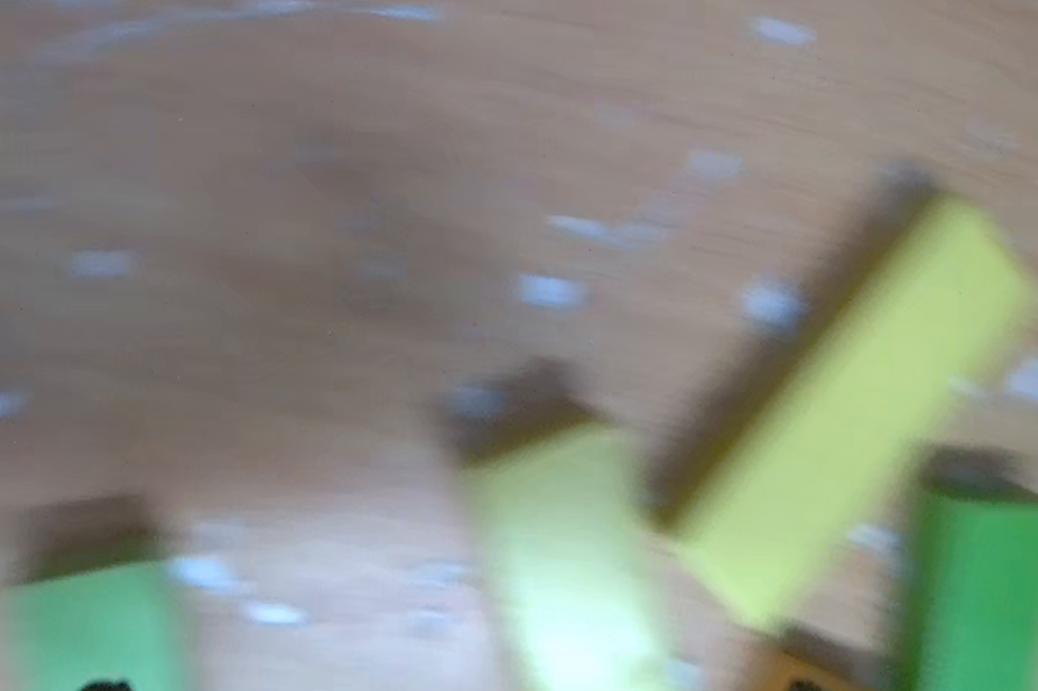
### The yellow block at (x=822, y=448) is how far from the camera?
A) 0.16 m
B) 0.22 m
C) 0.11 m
A

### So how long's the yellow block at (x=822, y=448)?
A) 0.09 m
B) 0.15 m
A

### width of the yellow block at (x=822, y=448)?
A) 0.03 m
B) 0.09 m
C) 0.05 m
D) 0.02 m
A

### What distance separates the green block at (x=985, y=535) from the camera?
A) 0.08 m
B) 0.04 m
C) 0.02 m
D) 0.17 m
D

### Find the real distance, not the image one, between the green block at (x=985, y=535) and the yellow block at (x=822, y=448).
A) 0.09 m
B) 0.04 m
B

